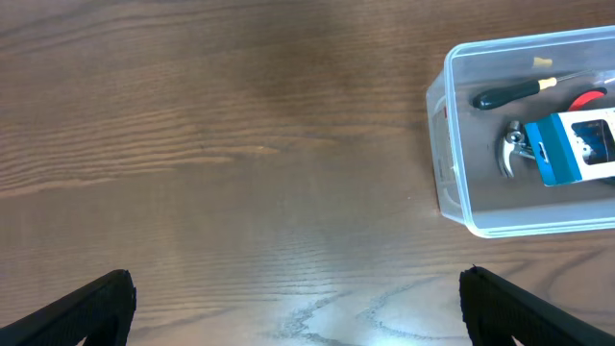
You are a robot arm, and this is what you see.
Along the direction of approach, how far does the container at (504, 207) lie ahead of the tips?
Moving straight along its axis, the tool tip reaches the level of the container after 256 millimeters.
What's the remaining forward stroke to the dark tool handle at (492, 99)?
The approach-axis offset between the TCP and the dark tool handle at (492, 99) is 302 millimeters.
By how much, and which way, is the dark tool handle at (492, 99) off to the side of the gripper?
The lateral move that lines the hand up with the dark tool handle at (492, 99) is 219 millimeters right.
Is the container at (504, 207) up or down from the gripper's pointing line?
In the gripper's own frame, the vertical direction toward the container at (504, 207) is down.
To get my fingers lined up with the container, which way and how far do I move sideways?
Relative to the jaws, the side-to-side position of the container is 241 millimeters right.
